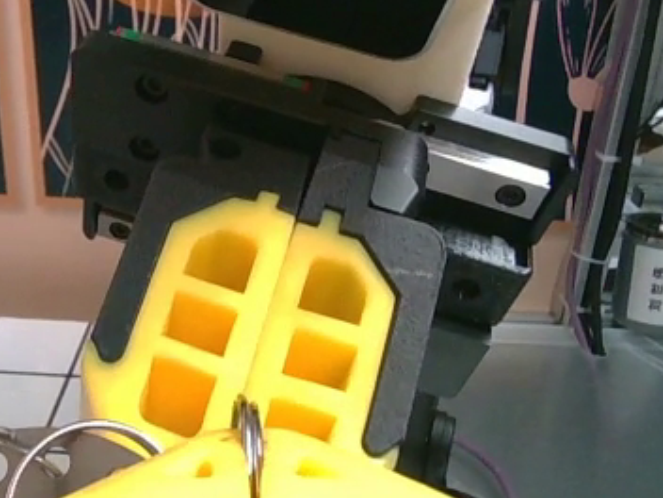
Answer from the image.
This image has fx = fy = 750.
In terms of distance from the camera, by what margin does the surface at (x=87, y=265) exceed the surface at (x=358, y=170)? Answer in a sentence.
It's 66.4 centimeters deeper.

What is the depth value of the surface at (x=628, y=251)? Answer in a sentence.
I'd say 80.5 centimeters.

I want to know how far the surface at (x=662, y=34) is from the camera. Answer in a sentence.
I'd estimate 68.7 centimeters.

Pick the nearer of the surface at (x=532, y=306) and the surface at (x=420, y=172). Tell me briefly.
Should be the surface at (x=420, y=172).

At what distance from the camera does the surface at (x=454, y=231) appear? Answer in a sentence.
The surface at (x=454, y=231) sits about 16.8 centimeters away.

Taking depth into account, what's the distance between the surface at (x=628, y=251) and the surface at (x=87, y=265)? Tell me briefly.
Somewhere around 56.9 centimeters.

